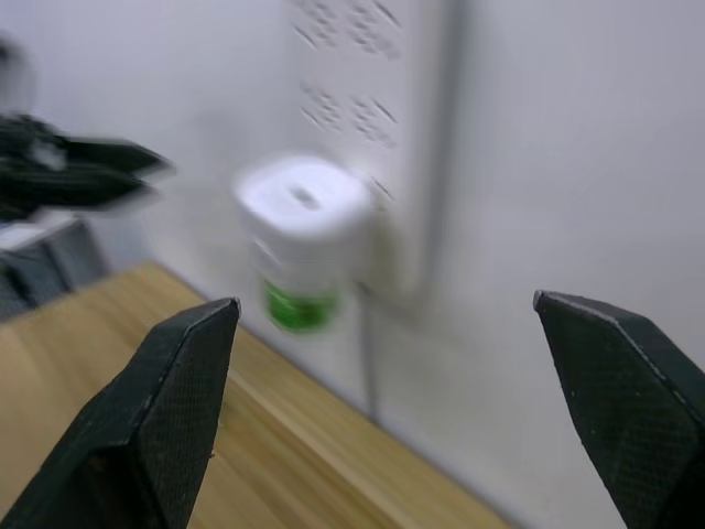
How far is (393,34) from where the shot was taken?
0.171 m

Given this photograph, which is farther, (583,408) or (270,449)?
(270,449)

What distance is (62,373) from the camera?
0.438 m

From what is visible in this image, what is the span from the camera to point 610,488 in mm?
75

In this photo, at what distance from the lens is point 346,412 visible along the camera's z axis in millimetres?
381

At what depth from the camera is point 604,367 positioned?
0.076 metres

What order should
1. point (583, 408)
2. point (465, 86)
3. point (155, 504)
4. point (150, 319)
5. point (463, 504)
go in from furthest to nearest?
point (150, 319)
point (463, 504)
point (465, 86)
point (583, 408)
point (155, 504)

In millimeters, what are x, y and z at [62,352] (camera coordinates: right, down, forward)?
(-322, 95, 465)

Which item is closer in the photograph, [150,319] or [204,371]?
[204,371]

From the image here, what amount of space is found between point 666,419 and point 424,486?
0.303m

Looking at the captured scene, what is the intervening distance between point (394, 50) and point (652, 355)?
15.2 centimetres

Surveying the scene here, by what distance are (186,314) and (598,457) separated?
83 mm

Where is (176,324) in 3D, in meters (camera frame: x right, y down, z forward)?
(-0.033, 0.011, 0.078)

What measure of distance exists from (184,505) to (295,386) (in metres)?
0.349

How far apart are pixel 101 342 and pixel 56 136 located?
291mm

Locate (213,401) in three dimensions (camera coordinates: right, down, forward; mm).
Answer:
(-27, 26, 82)

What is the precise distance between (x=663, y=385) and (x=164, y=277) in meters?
0.597

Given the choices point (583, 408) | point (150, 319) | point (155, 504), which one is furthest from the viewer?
point (150, 319)

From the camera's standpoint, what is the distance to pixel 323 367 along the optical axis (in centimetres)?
43.9

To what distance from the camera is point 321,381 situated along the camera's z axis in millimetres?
437

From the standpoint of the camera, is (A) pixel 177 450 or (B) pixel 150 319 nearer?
(A) pixel 177 450

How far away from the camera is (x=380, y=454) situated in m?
0.348

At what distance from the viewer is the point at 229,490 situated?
1.069ft
